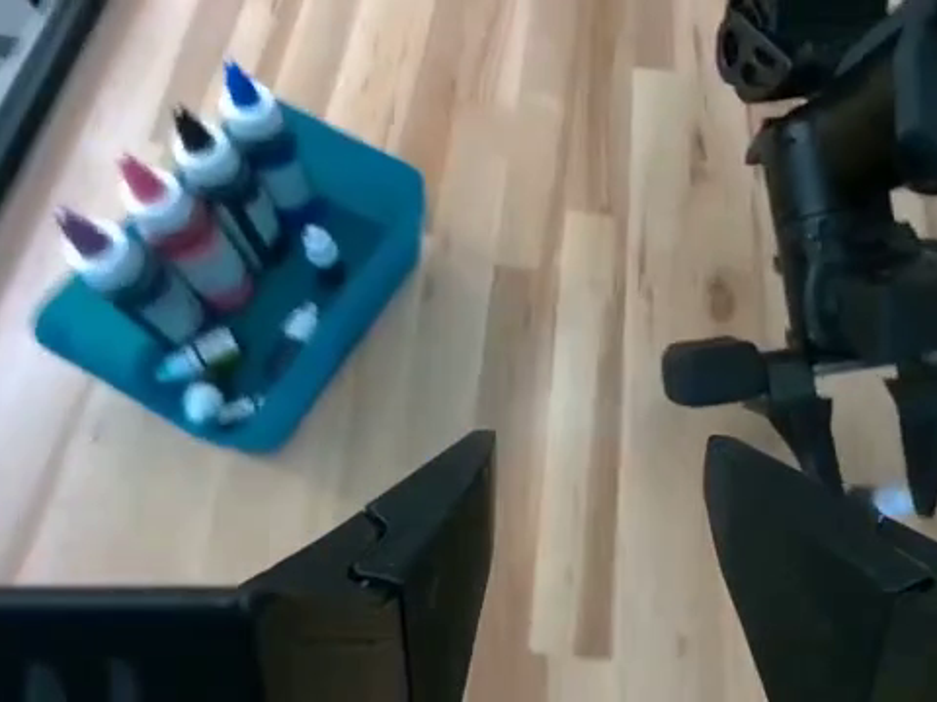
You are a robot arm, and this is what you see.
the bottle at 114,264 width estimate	3 cm
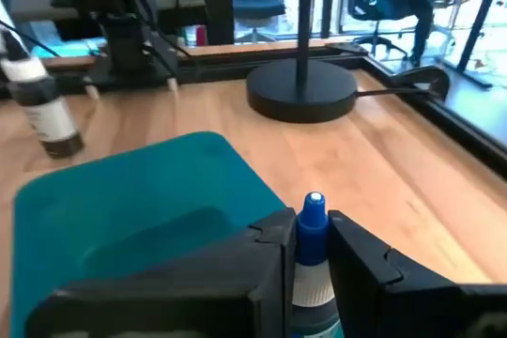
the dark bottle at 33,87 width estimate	4 cm
